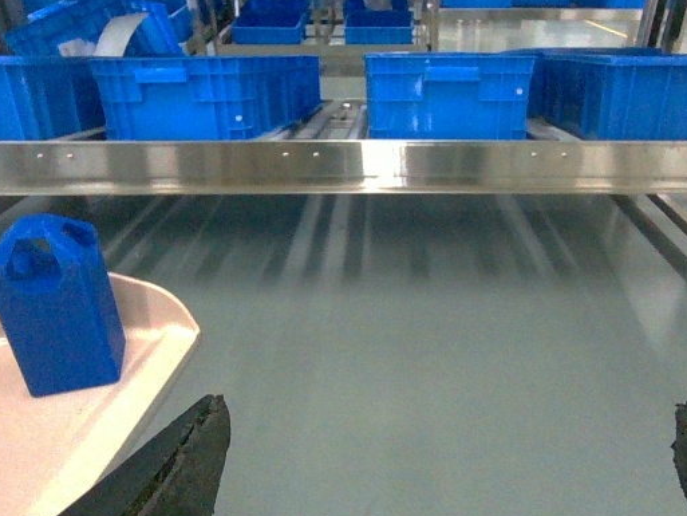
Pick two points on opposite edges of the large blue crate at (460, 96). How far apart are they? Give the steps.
Real span ≈ 29.9 cm
Edge pixels: (368, 96), (528, 96)
Span in the image = 528 - 368 = 160 px
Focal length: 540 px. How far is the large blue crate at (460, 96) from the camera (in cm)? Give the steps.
Depth = focal length × real span / span in the image = 540 × 29.9 / 160 = 100.9 cm
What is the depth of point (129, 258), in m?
1.364
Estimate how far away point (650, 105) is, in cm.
96.7
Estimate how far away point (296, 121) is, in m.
1.417
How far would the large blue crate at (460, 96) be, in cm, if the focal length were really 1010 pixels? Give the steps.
Depth = focal length × real span / span in the image = 1010 × 29.9 / 160 = 188.7 cm
